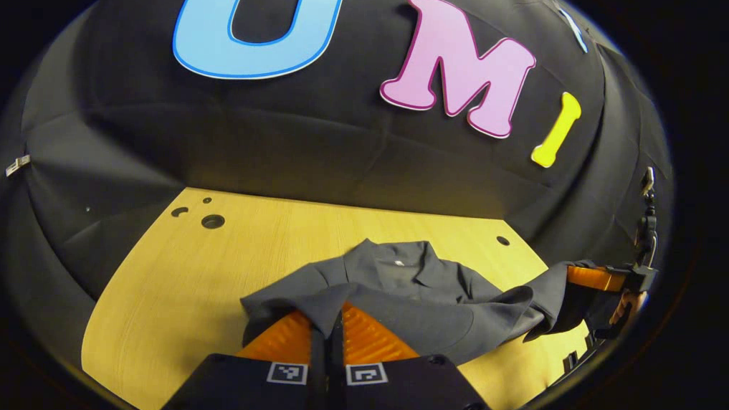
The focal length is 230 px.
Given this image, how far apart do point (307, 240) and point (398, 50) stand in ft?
1.56

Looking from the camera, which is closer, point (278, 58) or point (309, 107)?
point (278, 58)

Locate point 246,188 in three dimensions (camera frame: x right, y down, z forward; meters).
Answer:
(-0.295, -0.049, 0.524)

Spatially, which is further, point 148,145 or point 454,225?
point 454,225

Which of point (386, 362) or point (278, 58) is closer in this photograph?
point (386, 362)

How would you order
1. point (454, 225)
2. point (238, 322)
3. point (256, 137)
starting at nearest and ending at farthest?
point (238, 322) → point (256, 137) → point (454, 225)

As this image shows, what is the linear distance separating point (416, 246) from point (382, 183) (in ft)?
0.64

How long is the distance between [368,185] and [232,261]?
372 millimetres

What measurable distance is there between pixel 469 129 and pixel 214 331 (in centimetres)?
66.2

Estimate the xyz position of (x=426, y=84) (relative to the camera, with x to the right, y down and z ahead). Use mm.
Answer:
(131, -266, 384)

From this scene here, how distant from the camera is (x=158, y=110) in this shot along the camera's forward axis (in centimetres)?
28.7

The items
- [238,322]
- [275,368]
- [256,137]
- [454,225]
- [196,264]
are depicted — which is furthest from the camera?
[454,225]

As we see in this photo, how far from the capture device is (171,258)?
30.9 cm

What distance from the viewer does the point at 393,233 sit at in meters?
0.57

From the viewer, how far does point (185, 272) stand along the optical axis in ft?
0.98

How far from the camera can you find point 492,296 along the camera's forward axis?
421 mm

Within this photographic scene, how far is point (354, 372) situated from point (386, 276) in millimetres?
372

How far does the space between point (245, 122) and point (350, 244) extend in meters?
0.37

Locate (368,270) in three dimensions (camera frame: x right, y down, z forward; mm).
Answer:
(11, 141, 422)

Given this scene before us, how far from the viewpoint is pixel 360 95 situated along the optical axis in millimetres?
389

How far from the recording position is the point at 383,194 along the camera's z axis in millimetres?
605

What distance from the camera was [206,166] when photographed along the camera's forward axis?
0.45m

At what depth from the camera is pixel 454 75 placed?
37.4 cm
